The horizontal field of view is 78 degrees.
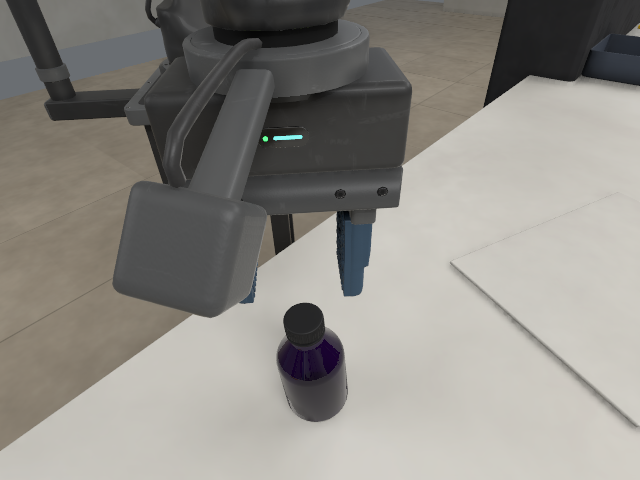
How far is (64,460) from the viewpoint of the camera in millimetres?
281

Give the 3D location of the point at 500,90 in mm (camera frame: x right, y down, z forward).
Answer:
(433, -359, 952)

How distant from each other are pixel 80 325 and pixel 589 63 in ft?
5.400

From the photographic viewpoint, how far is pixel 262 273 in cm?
42.2

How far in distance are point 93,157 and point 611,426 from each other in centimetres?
266.6

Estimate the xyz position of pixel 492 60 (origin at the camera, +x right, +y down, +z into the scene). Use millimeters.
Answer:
(1575, -1638, 3622)

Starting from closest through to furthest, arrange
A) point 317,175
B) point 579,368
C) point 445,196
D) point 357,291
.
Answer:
point 317,175 → point 357,291 → point 579,368 → point 445,196

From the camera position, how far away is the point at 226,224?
2.97 inches

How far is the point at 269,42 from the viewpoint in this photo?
0.131 metres

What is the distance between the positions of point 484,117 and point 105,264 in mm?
1509

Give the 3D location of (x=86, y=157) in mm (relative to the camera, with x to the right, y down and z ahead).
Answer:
(-1390, -491, 2362)

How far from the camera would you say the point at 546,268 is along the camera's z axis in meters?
0.409

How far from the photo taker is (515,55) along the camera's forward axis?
0.894 meters

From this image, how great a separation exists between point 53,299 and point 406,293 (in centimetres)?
153.2

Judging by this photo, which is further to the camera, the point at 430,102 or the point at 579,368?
the point at 430,102

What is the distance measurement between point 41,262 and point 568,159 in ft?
6.090

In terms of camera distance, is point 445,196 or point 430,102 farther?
point 430,102

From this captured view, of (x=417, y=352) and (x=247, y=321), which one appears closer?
(x=417, y=352)

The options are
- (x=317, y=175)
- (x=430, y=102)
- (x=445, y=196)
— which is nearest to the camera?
(x=317, y=175)

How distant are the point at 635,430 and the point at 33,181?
2.628 m

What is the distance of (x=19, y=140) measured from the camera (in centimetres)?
257.9

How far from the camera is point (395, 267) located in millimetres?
423

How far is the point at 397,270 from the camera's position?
16.51 inches
